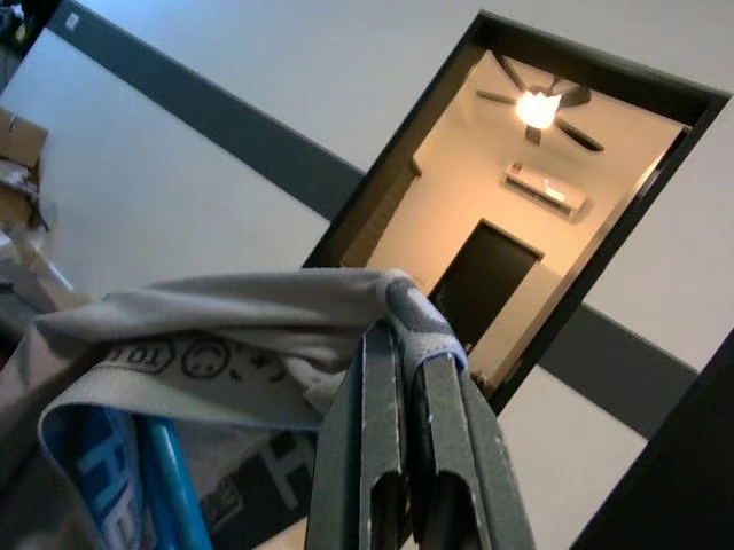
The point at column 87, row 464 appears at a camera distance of 12.9 cm.
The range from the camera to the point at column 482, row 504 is 6.1 cm.
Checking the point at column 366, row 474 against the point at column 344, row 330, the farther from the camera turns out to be the point at column 344, row 330.
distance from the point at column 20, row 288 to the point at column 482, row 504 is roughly 75.8 cm
